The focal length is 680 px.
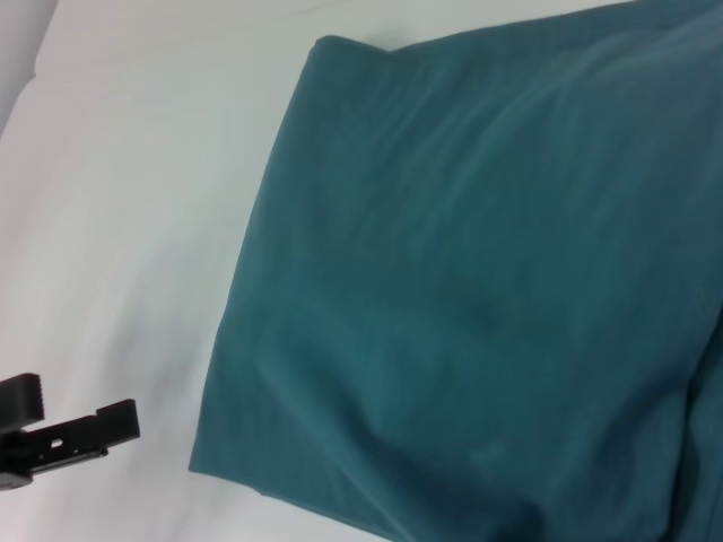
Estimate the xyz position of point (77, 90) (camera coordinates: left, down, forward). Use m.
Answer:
(0.261, -0.165, 0.621)

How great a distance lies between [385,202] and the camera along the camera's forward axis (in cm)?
28.9

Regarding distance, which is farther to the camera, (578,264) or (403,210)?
(403,210)

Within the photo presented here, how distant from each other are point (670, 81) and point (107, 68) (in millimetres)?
505

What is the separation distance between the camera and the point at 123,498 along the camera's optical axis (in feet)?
1.29

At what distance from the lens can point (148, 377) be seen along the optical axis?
416mm

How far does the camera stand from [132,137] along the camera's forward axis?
20.90 inches

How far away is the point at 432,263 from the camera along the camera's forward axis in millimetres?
256

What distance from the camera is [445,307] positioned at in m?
0.24

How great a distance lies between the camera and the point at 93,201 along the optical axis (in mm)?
534

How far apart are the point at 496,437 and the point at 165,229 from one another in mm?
314

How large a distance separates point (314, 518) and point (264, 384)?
6.9 cm

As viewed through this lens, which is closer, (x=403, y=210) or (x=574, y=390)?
(x=574, y=390)

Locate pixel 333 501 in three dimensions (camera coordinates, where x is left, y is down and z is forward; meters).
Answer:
(0.014, 0.090, 0.272)

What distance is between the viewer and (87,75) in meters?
0.62

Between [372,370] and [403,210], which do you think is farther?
[403,210]

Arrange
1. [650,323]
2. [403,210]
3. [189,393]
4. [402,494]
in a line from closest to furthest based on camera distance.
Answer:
[650,323]
[402,494]
[403,210]
[189,393]

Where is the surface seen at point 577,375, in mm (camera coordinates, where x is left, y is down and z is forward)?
(-62, 30, 204)

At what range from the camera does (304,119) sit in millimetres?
349

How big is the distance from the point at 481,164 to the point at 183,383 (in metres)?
0.22

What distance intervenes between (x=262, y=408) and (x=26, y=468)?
4.93 inches

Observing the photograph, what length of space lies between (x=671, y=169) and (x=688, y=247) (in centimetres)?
2.8

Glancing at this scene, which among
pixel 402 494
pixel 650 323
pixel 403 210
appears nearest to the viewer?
pixel 650 323
